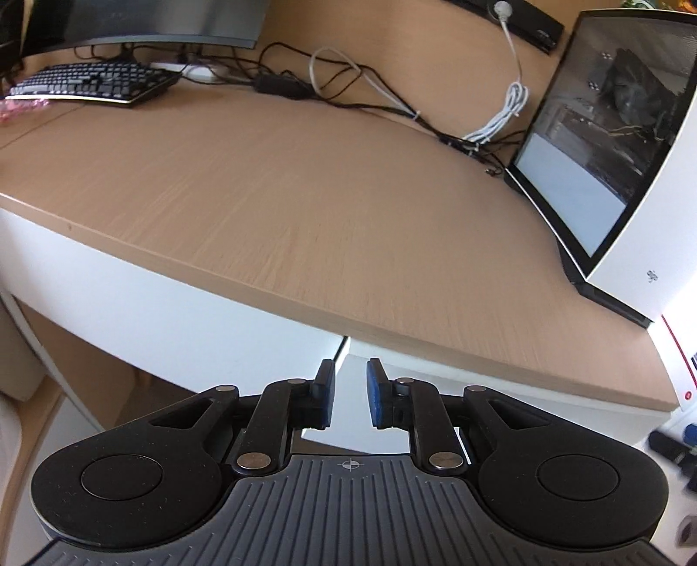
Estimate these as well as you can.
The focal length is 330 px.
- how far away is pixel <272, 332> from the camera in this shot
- approximately 21.5cm
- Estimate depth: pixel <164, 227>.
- approximately 19.2cm
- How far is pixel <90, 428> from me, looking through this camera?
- approximately 53.4cm
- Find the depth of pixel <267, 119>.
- approximately 40.2cm
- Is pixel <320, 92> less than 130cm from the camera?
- yes
